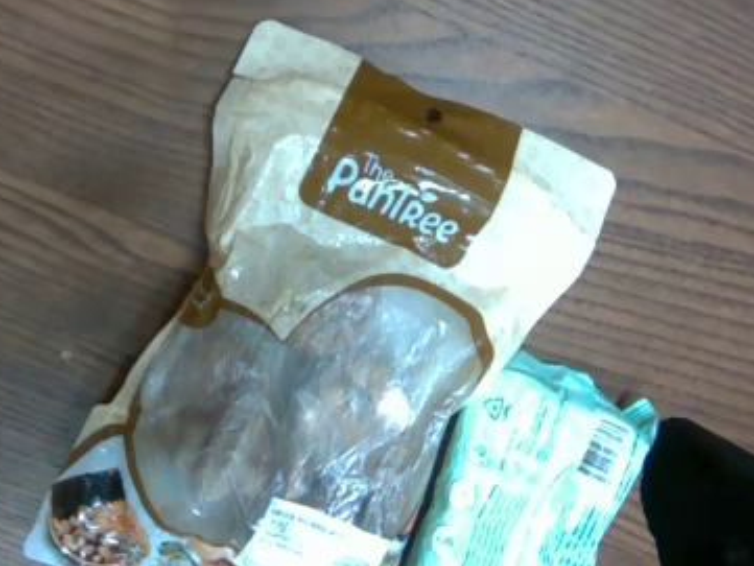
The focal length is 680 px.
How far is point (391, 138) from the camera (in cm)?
25.1
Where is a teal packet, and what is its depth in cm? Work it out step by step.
Position in the image: (546, 452)
Opposite edges: (444, 460), (611, 522)
Span in pixels = √((611 - 444)² + (522 - 460)²) = 178 px
Actual span ≈ 7.1 cm
Depth = focal length · actual span / span in pixels = 680 · 7.1 / 178 = 27.1 cm
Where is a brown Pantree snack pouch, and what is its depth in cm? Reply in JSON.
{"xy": [402, 216], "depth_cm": 25.2}
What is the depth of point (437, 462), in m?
0.273
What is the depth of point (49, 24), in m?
0.266
